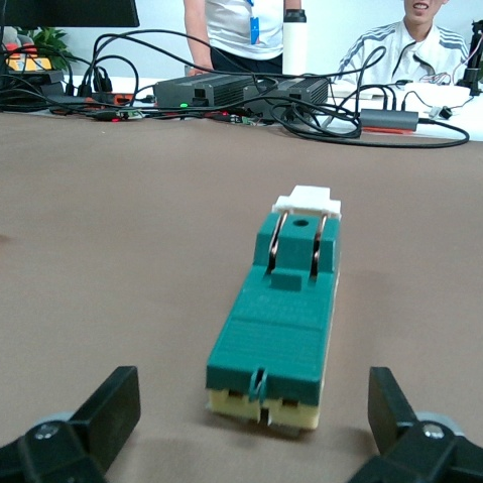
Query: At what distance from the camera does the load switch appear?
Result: 163 mm
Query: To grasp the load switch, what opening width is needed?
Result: 44 mm
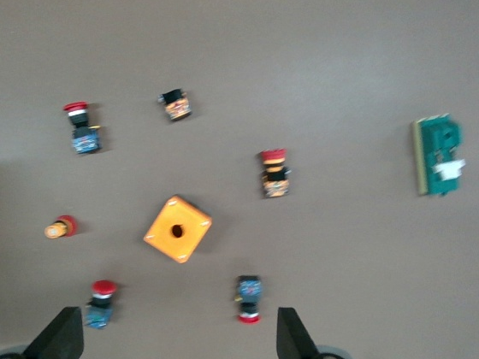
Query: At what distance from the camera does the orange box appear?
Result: 516 mm
